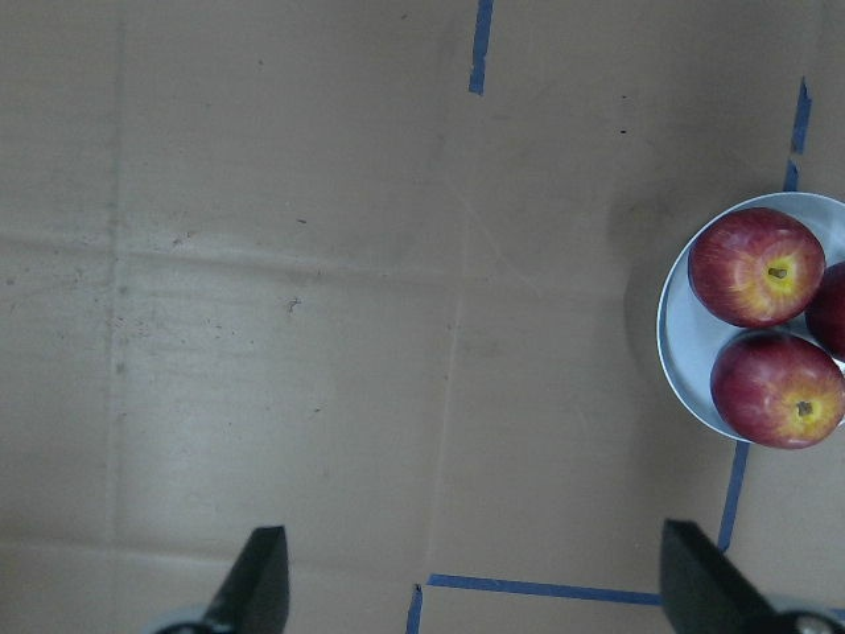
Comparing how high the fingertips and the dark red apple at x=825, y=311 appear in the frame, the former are lower.
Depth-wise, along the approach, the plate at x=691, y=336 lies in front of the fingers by 299 millimetres.
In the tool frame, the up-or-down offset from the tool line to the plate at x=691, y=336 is 16 millimetres up.
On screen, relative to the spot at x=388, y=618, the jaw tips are higher.
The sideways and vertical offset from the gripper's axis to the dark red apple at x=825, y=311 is 264 millimetres right and 38 millimetres up.
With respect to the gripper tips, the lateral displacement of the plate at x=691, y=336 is 186 millimetres right.
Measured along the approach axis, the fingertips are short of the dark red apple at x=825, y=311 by 264 millimetres.
